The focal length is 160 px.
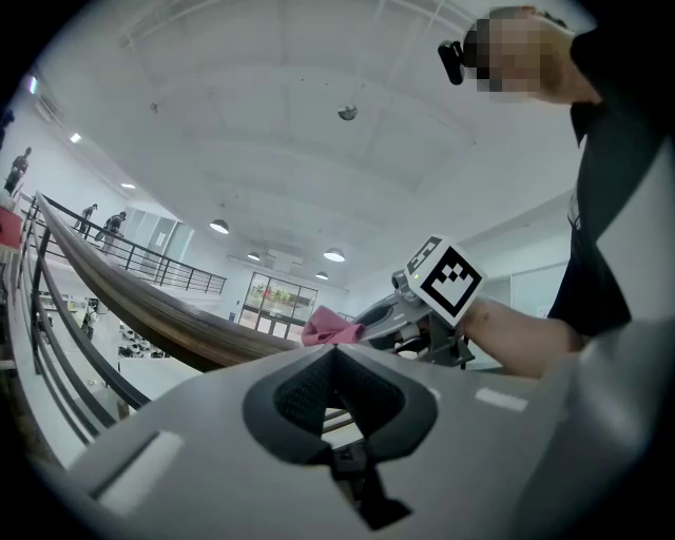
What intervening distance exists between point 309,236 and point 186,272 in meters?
4.207

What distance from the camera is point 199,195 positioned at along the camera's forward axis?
3.296 meters

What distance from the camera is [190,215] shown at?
3.618m

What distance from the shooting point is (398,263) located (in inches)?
113.27

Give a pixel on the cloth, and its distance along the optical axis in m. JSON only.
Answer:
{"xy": [329, 326], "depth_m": 0.208}

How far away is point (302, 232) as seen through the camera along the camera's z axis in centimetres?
488.5

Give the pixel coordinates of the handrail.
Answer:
(158, 317)

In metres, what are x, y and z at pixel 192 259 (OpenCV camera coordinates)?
(-4.709, -0.287, 4.257)

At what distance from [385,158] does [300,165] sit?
158.3 cm

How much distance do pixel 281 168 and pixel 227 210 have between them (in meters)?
2.557

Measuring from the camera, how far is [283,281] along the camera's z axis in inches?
244.49

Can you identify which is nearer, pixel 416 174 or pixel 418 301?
pixel 418 301

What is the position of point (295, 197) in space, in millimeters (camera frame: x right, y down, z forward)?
(-910, -1694, 3550)

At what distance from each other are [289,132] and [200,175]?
8.980 ft

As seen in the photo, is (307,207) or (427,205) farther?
(307,207)

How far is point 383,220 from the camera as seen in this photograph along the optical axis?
368.3 cm

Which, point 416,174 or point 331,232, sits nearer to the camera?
point 416,174

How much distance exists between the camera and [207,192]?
340.4 centimetres

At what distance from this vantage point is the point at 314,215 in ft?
13.066
